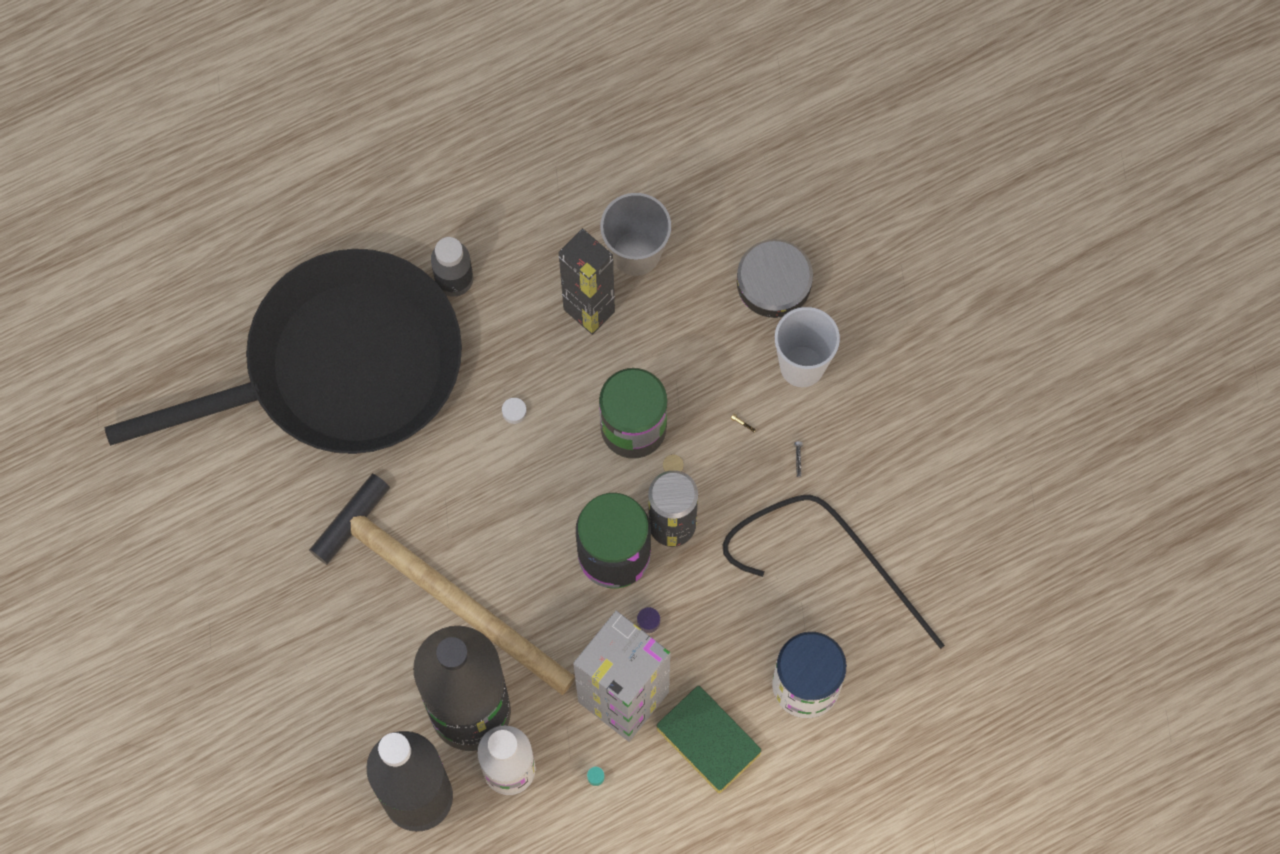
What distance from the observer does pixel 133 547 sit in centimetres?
313.2

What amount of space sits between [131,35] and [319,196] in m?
0.302

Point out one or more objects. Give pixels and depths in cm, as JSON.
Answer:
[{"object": "box", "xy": [622, 676], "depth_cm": 287.2}, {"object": "sponge", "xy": [708, 739], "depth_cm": 304.5}]

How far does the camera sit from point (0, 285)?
3.219 metres

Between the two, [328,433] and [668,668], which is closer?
[668,668]

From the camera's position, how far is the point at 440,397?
314.8 centimetres

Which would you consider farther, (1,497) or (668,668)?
(1,497)

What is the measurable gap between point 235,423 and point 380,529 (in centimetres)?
21.1

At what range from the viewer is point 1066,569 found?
10.245ft

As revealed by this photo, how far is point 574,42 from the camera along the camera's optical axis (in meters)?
3.302

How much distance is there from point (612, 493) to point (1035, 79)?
73.1 cm

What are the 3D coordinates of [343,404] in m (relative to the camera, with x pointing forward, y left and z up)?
(3.174, 0.332, 0.025)

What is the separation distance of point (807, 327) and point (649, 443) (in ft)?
0.720

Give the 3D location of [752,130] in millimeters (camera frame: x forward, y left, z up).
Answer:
(3270, -130, 342)

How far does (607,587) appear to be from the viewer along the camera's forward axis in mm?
3110

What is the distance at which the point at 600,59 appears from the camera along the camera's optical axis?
329.5 cm

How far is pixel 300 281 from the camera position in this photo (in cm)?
318.8
